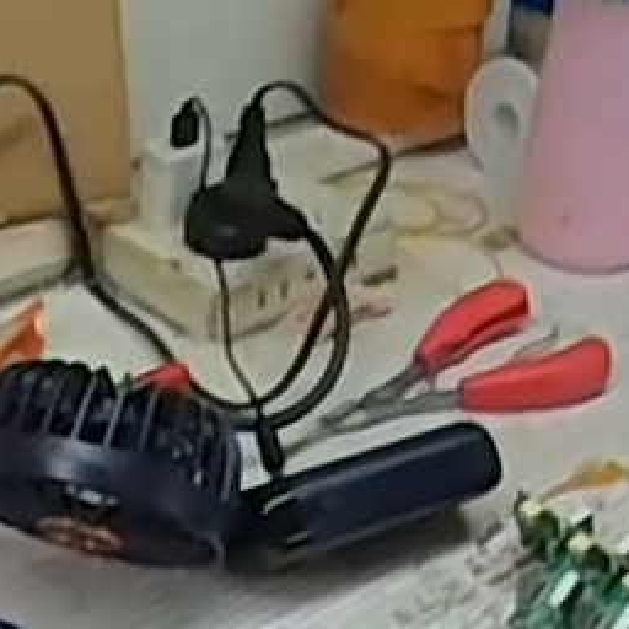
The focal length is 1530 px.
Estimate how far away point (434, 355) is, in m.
0.613
